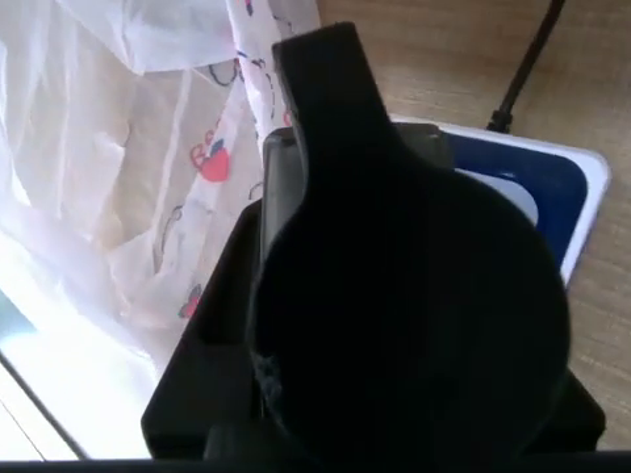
<question>What's the distance to pixel <99, 291> from the camera position, in centimeters?</question>
<answer>about 26.8 cm</answer>
<question>Let me know the depth of pixel <257, 59>. Answer in centimeters.</question>
<answer>about 19.4 cm</answer>
<question>Out of pixel <615, 359> and pixel <473, 139>, which is closer in?</question>
<answer>pixel <473, 139></answer>
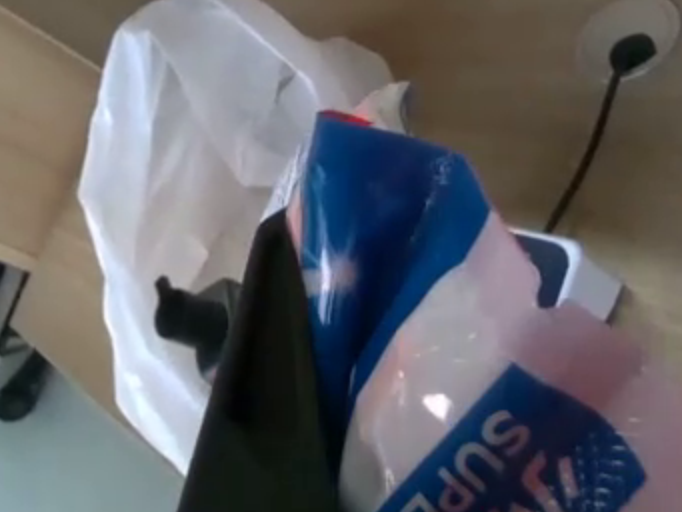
<question>What's the distance to pixel <657, 279> from the camera position, in centimeters?</question>
<answer>about 36.1 cm</answer>
<question>Let me know the depth of pixel <35, 55>. Answer in centimeters.</question>
<answer>about 71.5 cm</answer>
<question>Out of pixel <629, 269> and pixel <261, 127>, which is closer in?</question>
<answer>pixel <629, 269></answer>
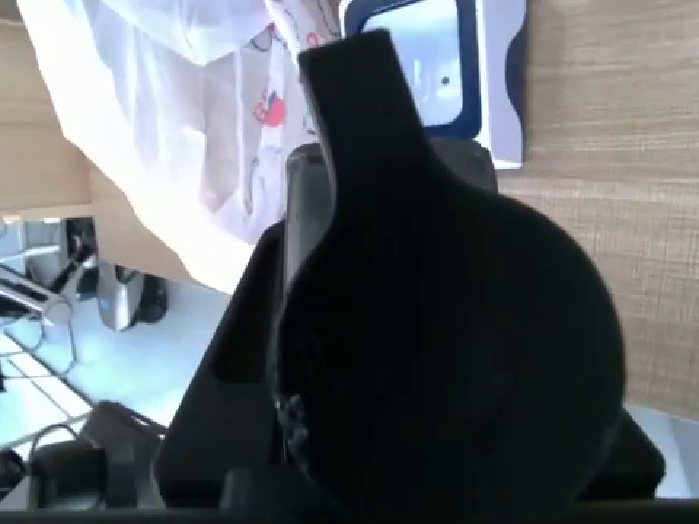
<question>What's the distance to pixel <507, 178> from the camera position, in centimeters?</question>
<answer>about 30.9 cm</answer>
<question>Let me know the depth of pixel <238, 393>. Answer in centimeters.</question>
<answer>about 7.7 cm</answer>
<question>Out of pixel <688, 284> and pixel <117, 143>, which is closer in?</question>
<answer>pixel <688, 284></answer>
